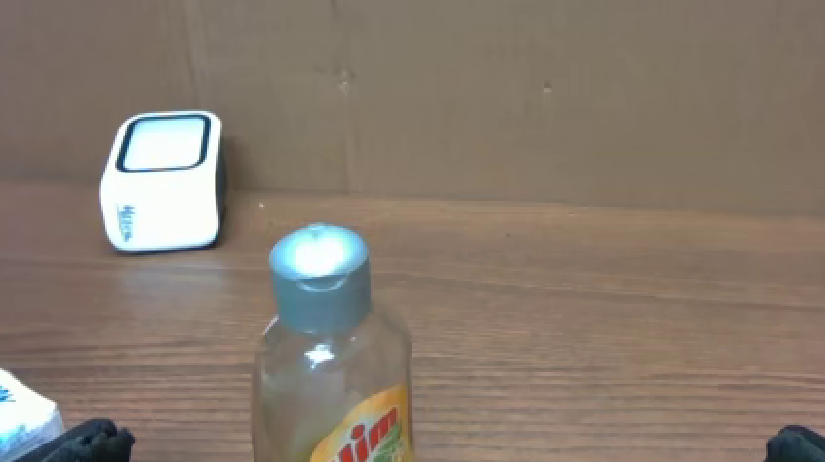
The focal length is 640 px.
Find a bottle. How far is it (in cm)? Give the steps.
Location: (332, 408)
Opposite edges: (253, 407), (409, 397)
Size in pixels = √((409 − 253)² + (407 − 397)²) = 156 px
True size ≈ 5.3 cm
Distance = focal length × true size / size in pixels = 640 × 5.3 / 156 = 21.7 cm
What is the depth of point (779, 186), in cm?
60.3
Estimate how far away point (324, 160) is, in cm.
63.9
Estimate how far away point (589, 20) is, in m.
0.554
